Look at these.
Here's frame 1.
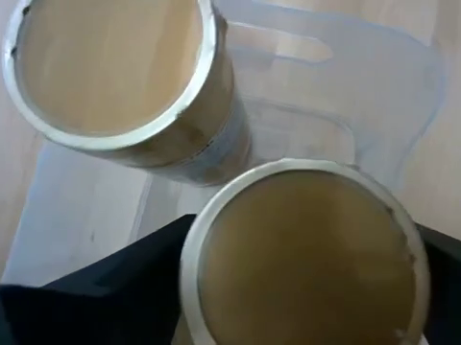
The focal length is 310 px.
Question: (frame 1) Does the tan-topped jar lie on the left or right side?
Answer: Right

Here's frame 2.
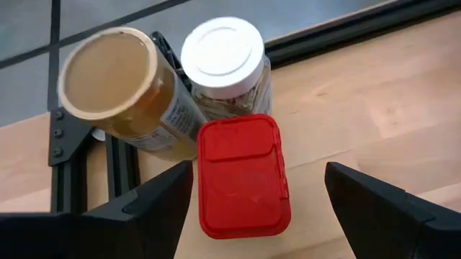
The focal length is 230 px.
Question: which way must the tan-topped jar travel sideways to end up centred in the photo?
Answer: Right

